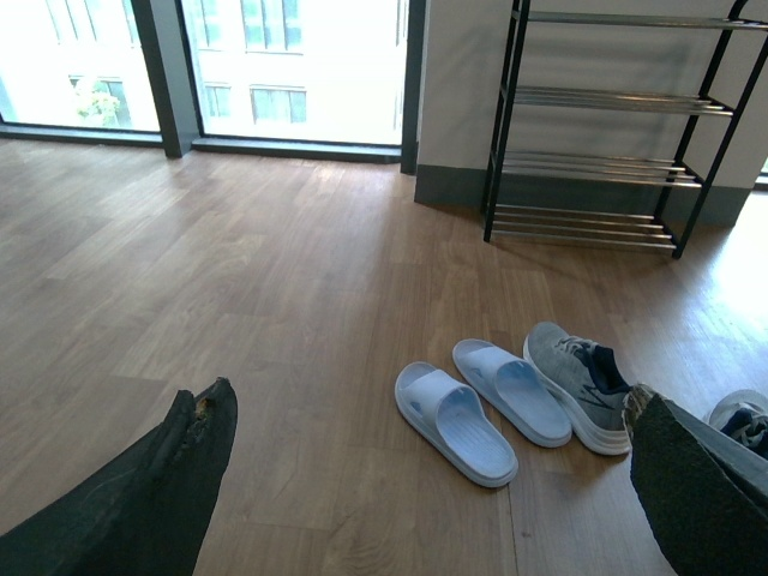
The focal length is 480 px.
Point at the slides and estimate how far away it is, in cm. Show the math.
Position in the image: (455, 421)
Edges: (402, 370), (514, 475)
Span in pixels = sqrt((514 - 402)**2 + (475 - 370)**2) = 154 px
Physical span ~ 22.7 cm
Depth = focal length * physical span / span in pixels = 480 * 22.7 / 154 = 70.8 cm
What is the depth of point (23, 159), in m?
1.753
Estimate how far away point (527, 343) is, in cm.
81.5
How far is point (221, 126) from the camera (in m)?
2.044
